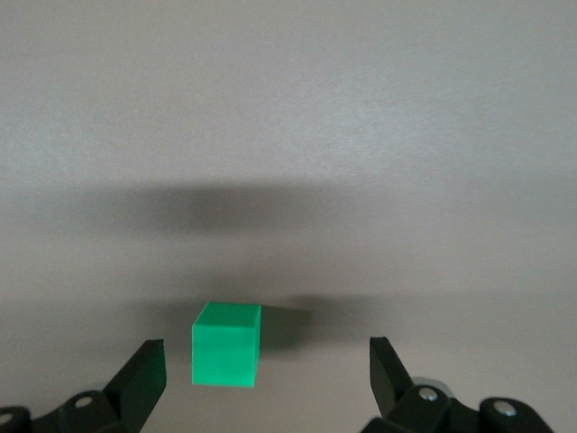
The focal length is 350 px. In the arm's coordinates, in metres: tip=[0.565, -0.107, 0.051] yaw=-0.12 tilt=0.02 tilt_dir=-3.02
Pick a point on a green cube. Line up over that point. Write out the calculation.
Green cube: at (227, 328)
Where the gripper would land: (274, 302)
Gap right in the picture ≈ -0.024 m
Gap up in the picture ≈ -0.004 m
Picture right, in the arm's axes = (cos(yaw), sin(yaw)) = (cos(-0.12), sin(-0.12)) = (0.993, -0.120)
Picture up, in the arm's axes = (-sin(yaw), cos(yaw)) = (0.120, 0.993)
Move = gap right × picture right + gap up × picture up = -0.024 × (0.993, -0.120) + (-0.004) × (0.120, 0.993) = (-0.024, -0.001) m
New position = tip + move = (0.565, -0.107) + (-0.024, -0.001) = (0.541, -0.108) m
Length of the move = √((-0.024)² + (-0.001)²) = 0.024 m
Lined up before moving (within 0.02 m)? 0.024 ≥ 0.02, so no
